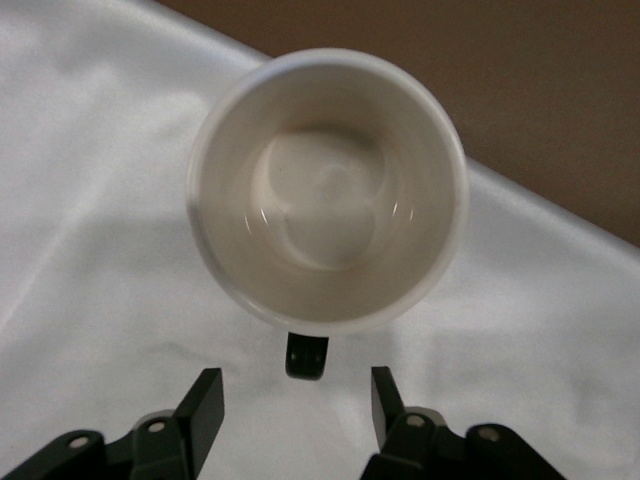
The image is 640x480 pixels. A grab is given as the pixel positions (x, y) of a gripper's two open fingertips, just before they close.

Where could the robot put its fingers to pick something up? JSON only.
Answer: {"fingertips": [[356, 154], [478, 127]]}

